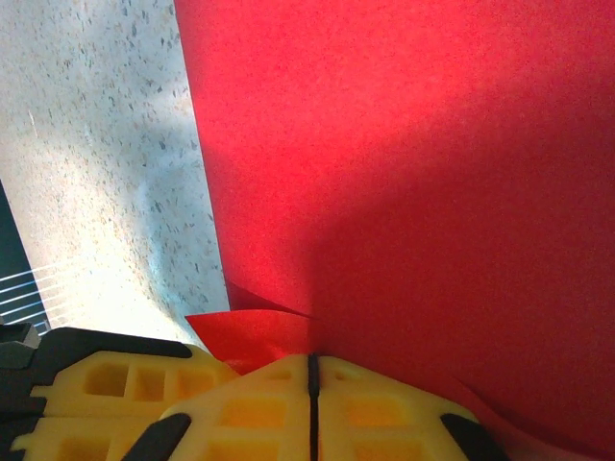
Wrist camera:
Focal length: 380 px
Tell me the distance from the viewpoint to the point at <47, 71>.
7.8in.

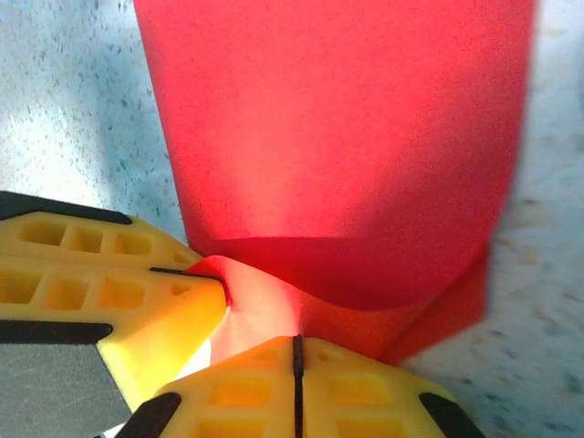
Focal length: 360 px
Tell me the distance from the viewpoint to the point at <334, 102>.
2.7in.

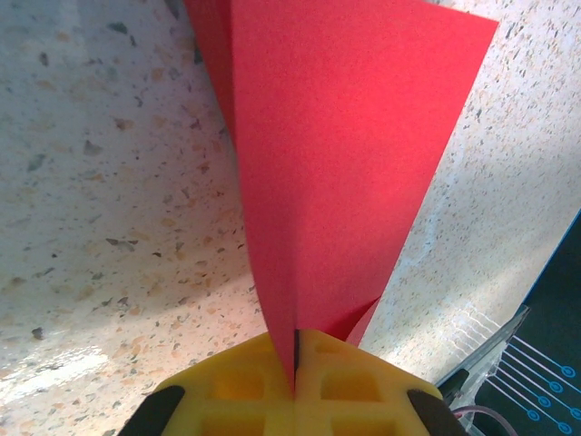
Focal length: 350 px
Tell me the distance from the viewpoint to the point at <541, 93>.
7.3in.

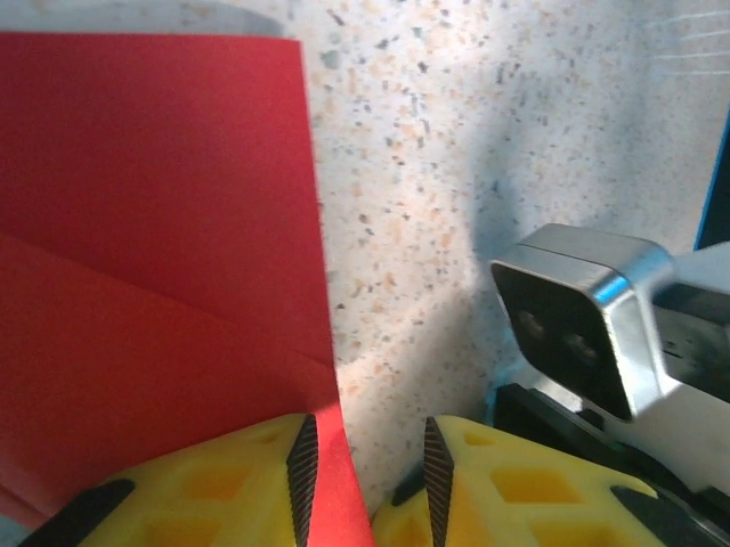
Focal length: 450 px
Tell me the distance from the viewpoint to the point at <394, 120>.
3.9in.

